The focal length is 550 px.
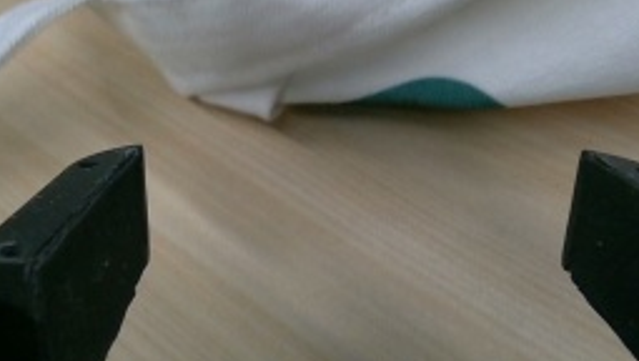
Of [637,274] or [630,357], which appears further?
[630,357]

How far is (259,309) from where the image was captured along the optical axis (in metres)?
0.142

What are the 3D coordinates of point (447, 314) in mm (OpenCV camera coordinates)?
(31, 33, 138)

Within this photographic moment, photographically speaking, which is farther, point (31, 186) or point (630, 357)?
point (31, 186)

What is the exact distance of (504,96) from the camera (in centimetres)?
13.8

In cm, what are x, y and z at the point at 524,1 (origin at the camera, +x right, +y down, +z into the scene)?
(4.8, -4.2, 12.5)

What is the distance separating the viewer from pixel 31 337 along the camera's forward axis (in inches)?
2.52

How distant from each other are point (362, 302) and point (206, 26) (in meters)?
0.078

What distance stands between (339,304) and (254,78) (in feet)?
0.205

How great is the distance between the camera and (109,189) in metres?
0.080

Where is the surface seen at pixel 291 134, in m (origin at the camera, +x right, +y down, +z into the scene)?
(-0.009, -0.014, 0.166)

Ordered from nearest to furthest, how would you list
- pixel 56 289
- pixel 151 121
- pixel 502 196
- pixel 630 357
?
1. pixel 56 289
2. pixel 630 357
3. pixel 502 196
4. pixel 151 121

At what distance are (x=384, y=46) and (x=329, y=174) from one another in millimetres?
44

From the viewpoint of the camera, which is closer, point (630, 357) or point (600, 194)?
point (600, 194)

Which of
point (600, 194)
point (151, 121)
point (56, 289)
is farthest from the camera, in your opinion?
point (151, 121)

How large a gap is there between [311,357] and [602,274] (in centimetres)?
7.1

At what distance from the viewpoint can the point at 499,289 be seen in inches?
5.53

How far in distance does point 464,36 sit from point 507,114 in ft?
0.142

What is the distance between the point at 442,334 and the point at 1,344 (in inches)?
3.94

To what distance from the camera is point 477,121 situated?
0.164 m

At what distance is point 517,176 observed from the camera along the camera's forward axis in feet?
0.508

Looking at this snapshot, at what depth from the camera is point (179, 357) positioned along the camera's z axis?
0.137 m

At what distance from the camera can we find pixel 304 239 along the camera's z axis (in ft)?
0.492
